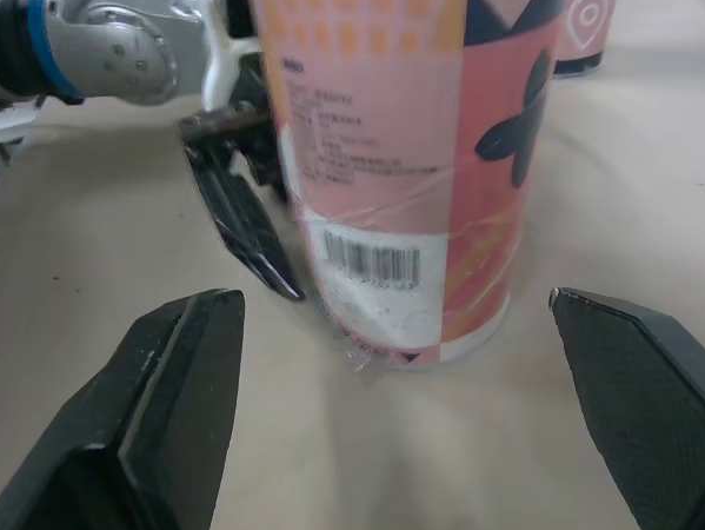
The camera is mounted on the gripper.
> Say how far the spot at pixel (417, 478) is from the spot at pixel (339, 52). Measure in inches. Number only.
4.0
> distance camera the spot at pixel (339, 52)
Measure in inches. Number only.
3.3
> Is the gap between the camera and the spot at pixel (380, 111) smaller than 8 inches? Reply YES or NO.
YES
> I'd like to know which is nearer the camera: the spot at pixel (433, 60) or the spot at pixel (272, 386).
spot at pixel (433, 60)
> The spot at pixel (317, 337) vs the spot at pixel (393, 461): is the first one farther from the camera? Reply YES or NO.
YES
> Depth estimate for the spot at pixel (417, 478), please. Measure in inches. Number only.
4.7
